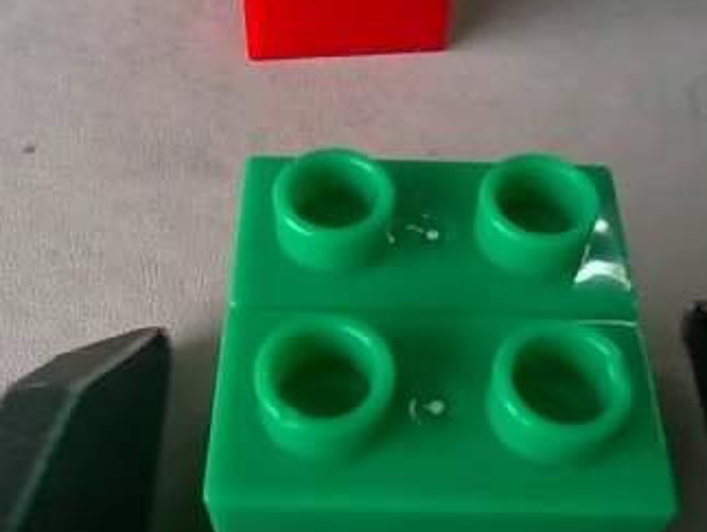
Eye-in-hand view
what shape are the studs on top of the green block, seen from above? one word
round

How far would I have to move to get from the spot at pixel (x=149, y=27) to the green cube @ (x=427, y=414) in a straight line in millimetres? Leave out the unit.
93

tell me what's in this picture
a close-up of green toy building block pieces with round studs on a pale surface, with part of something red at the top and dark gripper fingers at the sides.

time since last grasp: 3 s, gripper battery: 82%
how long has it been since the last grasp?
3 seconds

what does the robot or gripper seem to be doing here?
it looks like it's lining up to grab the green toy block.

